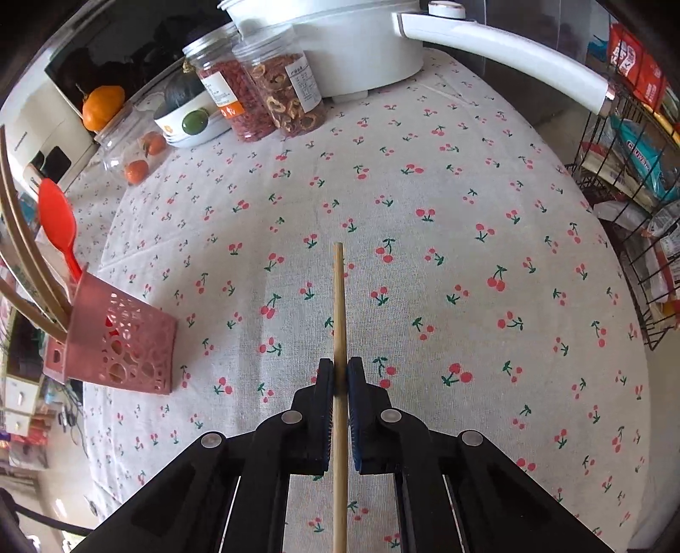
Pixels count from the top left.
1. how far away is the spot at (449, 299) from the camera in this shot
0.146m
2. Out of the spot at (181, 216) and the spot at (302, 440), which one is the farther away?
The spot at (181, 216)
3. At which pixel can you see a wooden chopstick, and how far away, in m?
(339, 306), 0.134m
